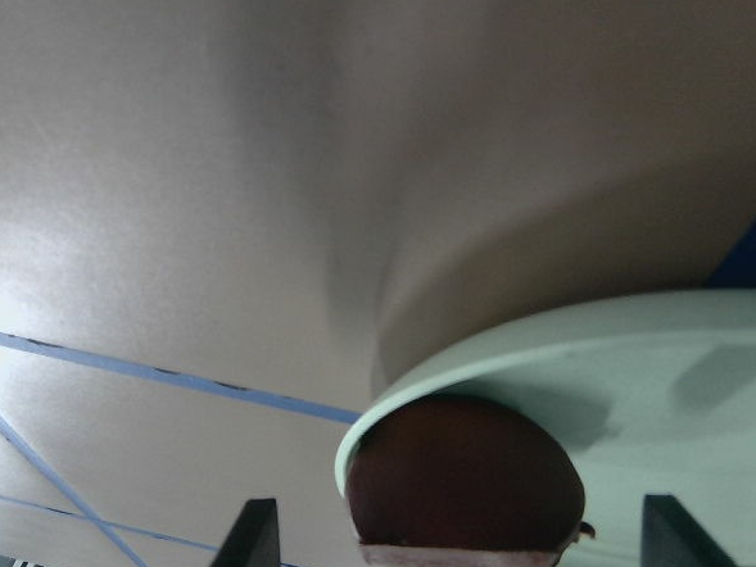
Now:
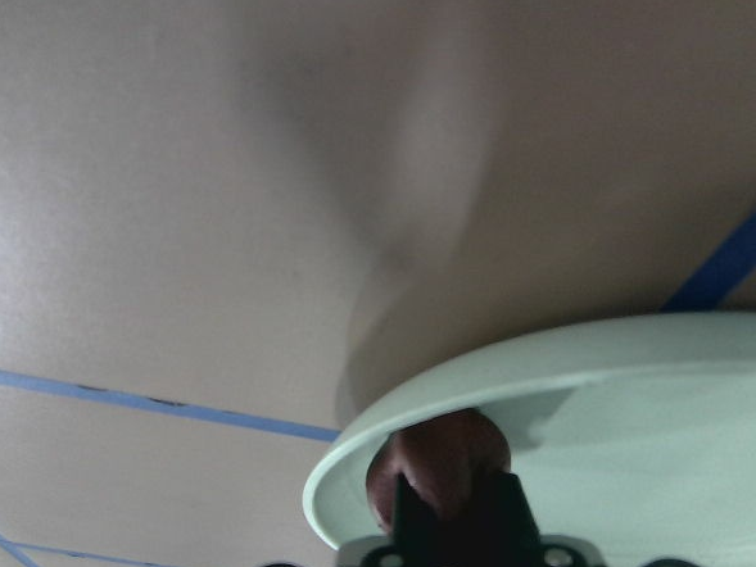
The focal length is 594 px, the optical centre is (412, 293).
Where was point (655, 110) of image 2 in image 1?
[662, 92]
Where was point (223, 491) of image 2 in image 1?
[288, 478]
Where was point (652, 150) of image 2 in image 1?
[664, 132]
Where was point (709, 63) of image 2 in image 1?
[710, 42]
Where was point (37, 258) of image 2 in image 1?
[118, 248]
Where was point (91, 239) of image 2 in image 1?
[161, 229]
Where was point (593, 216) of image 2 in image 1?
[613, 199]
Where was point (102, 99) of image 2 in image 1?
[164, 101]
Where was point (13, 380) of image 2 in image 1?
[102, 362]
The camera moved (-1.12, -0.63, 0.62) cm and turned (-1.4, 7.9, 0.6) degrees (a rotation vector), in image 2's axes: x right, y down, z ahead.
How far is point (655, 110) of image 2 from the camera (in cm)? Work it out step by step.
In image 1: (662, 92)
Lens distortion: small
Without the rotation = (662, 92) rotated by (1.4, -7.9, -0.6) degrees = (570, 83)
Disparity in x = 570 − 655 = -85 px
Pixels from centre = 570 − 412 = 158 px
Depth = (focal length × move right − pixels from centre × move ahead) ÷ disparity = (594 × (-1.12) − 158 × 0.62) ÷ (-85) = (-665.28 − 97.96) ÷ (-85) = -763.24 ÷ (-85) = 9.0 cm
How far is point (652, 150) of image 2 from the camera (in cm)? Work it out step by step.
In image 1: (664, 132)
Lens distortion: small
Without the rotation = (664, 132) rotated by (1.4, -7.9, -0.6) degrees = (572, 122)
Disparity in x = 572 − 652 = -80 px
Pixels from centre = 572 − 412 = 160 px
Depth = (focal length × move right − pixels from centre × move ahead) ÷ disparity = (594 × (-1.12) − 160 × 0.62) ÷ (-80) = (-665.28 − 99.2) ÷ (-80) = -764.48 ÷ (-80) = 9.6 cm
